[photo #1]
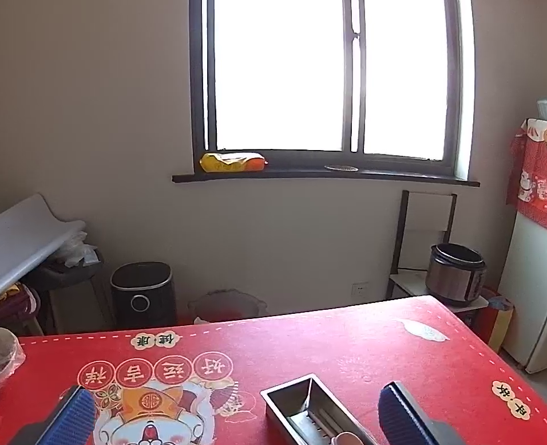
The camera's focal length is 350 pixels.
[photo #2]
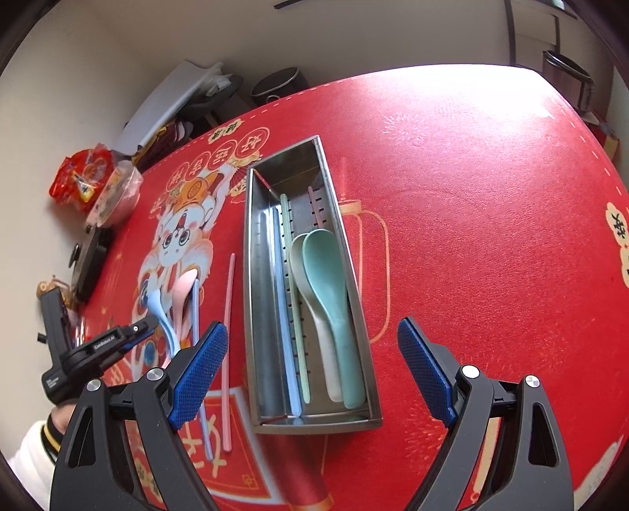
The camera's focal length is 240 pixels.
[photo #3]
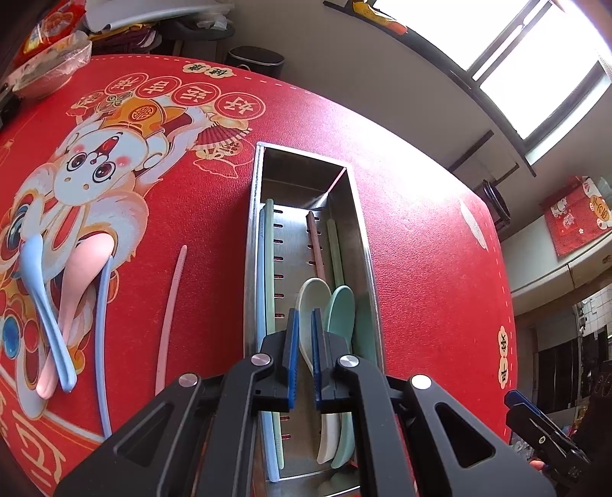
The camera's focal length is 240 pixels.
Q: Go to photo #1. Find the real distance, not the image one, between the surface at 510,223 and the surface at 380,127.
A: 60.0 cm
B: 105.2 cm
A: B
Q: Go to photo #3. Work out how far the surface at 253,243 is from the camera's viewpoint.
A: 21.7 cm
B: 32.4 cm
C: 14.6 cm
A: C
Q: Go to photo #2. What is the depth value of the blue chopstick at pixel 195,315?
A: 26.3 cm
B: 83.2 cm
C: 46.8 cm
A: A
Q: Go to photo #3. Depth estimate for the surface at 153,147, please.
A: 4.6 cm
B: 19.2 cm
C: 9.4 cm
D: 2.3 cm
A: B
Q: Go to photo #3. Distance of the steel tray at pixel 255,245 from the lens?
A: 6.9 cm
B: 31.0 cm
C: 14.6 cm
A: C
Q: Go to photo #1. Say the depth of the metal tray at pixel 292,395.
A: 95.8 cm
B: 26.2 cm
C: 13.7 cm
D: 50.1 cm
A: D
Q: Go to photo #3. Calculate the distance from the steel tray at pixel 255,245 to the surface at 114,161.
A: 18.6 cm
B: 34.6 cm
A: A
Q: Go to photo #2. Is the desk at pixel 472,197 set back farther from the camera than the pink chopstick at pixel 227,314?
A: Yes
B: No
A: B
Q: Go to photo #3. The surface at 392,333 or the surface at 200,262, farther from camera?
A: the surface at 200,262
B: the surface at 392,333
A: B
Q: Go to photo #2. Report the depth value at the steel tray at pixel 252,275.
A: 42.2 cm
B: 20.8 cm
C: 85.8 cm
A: B
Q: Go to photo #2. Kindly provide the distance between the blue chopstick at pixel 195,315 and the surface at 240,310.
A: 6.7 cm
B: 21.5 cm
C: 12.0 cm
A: A
